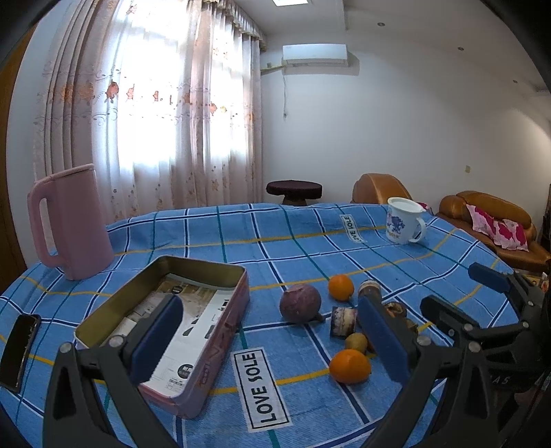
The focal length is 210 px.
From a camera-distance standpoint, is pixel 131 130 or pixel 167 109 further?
pixel 167 109

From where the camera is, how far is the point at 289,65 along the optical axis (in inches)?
79.77

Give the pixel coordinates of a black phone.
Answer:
[19, 350]

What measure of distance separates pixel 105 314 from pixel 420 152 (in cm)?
294.2

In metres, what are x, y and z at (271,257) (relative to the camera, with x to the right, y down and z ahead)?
(0.003, 0.041, 0.394)

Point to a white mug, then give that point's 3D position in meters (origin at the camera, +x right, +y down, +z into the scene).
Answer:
(405, 220), at (0.320, -0.035, 0.422)

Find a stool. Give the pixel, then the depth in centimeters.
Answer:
(293, 191), 209.8 centimeters

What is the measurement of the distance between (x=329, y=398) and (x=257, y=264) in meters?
0.26

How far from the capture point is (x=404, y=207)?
16.77 inches

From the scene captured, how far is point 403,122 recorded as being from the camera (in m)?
1.90

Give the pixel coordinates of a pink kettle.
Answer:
[71,220]

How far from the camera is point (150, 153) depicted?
1.06 m

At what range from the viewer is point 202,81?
1246mm

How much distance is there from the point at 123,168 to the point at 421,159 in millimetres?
2943

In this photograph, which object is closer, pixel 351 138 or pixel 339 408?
pixel 339 408

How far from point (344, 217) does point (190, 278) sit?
383 millimetres

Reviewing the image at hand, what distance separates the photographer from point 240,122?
1.99 metres

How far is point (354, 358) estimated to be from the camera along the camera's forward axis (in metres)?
0.15

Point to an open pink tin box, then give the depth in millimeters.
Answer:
[198,334], 218 millimeters

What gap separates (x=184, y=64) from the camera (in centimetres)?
101.2

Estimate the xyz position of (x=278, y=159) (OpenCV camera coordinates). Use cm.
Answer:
(11.4, -97.4, 255.5)
